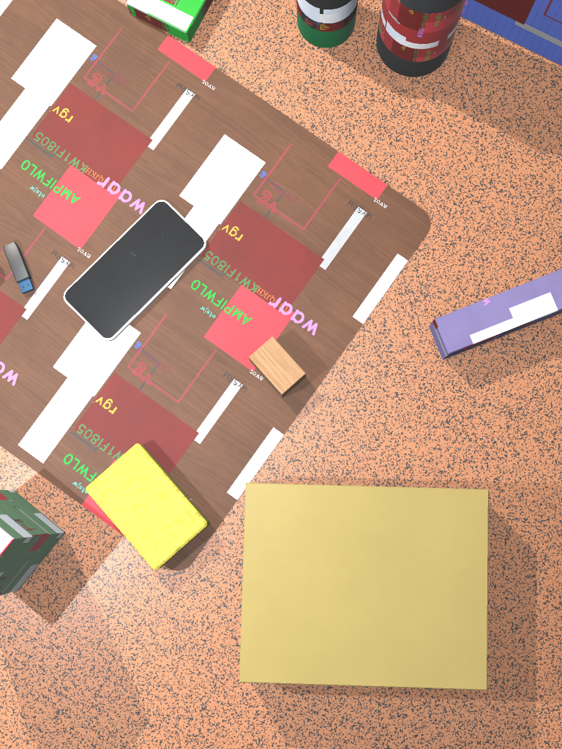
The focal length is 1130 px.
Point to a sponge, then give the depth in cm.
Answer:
(147, 506), 107.5 cm

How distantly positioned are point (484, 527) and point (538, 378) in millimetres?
179

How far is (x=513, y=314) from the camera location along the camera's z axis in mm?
1076

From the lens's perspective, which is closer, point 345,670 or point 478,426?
point 345,670

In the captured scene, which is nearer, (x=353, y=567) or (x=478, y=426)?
(x=353, y=567)

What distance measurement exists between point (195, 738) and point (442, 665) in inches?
10.01

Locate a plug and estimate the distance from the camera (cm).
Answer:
[18, 267], 112.6 cm

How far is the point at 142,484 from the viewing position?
1.08 m

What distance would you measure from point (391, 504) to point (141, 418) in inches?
10.47

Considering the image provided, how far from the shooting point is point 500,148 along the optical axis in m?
1.14

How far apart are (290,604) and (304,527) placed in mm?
70

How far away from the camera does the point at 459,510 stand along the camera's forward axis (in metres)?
1.02

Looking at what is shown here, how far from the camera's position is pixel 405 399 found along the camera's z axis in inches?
43.91

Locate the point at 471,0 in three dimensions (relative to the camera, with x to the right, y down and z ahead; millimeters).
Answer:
(231, -453, 1368)

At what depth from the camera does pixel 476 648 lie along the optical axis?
39.72 inches

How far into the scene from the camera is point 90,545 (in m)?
1.10

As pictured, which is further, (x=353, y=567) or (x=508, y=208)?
(x=508, y=208)

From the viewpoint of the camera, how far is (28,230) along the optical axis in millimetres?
1141

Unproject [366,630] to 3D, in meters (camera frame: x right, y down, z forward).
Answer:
(0.076, 0.230, 1.012)
